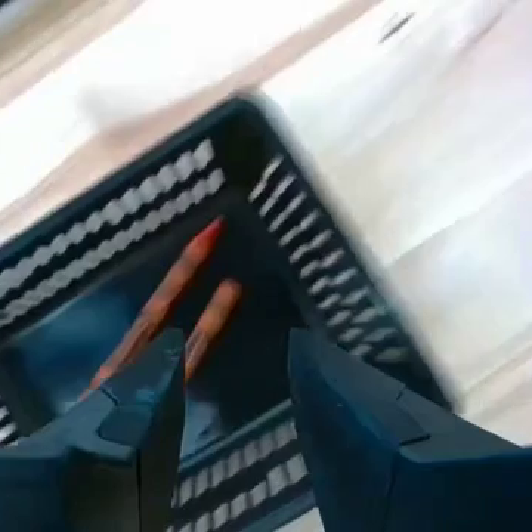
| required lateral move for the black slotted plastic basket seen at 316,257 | right |
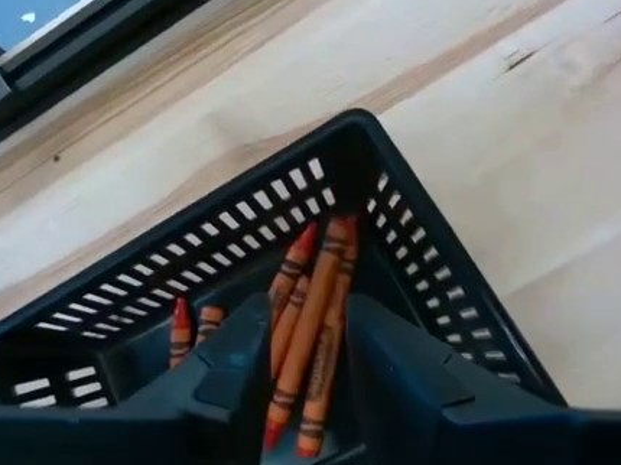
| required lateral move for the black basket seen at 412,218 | right |
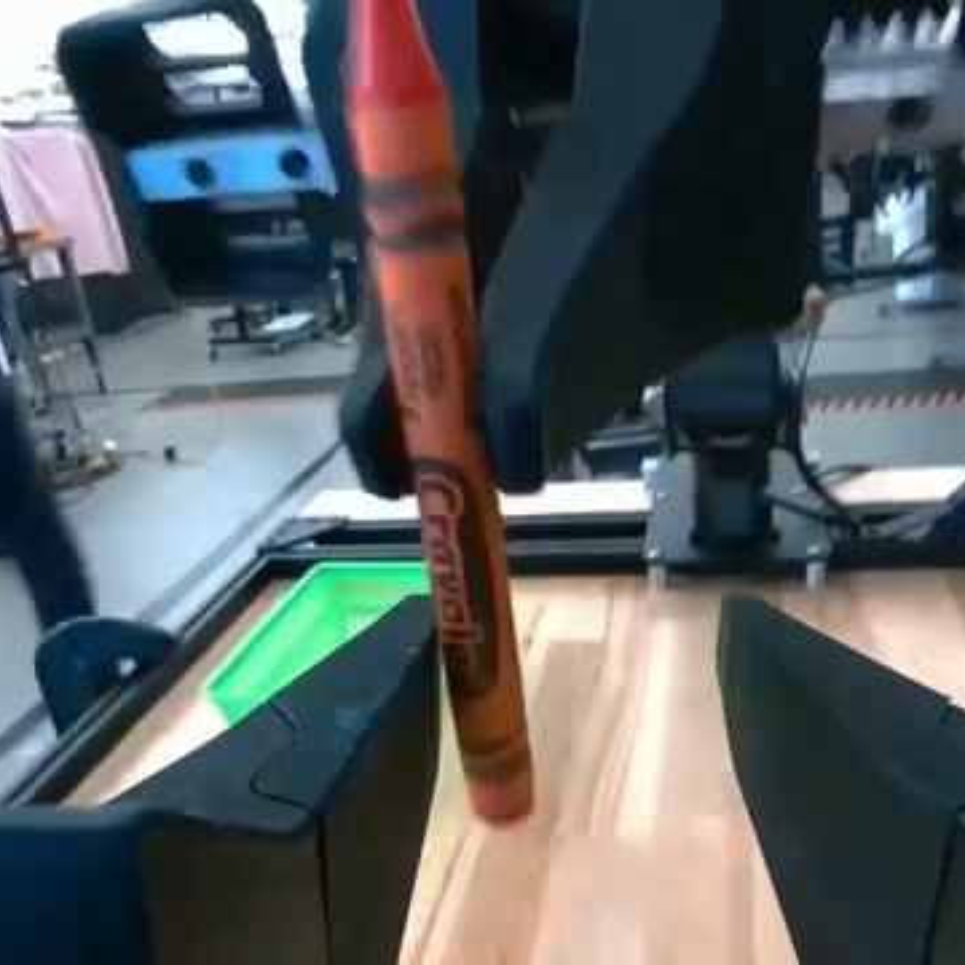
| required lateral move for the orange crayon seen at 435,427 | left |
